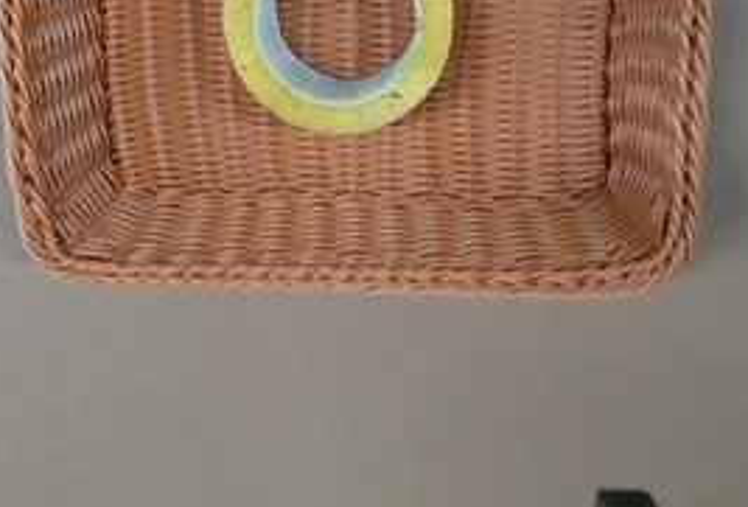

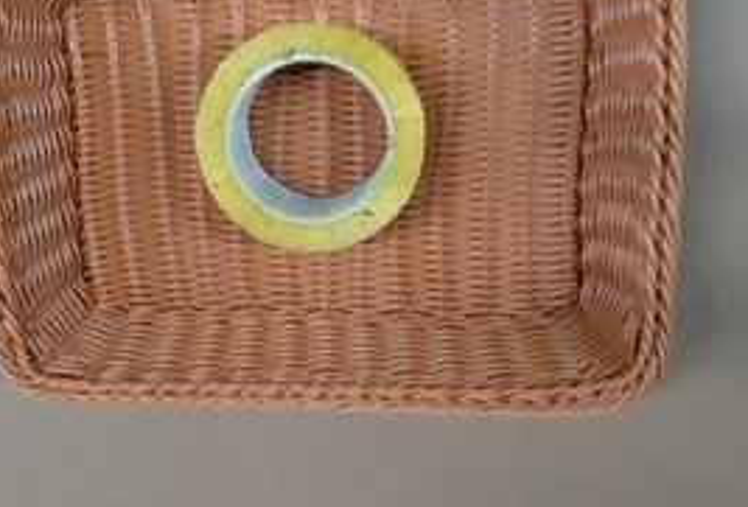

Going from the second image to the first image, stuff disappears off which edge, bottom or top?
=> top
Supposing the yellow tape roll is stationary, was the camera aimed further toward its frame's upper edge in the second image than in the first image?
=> yes
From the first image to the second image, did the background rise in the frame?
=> no
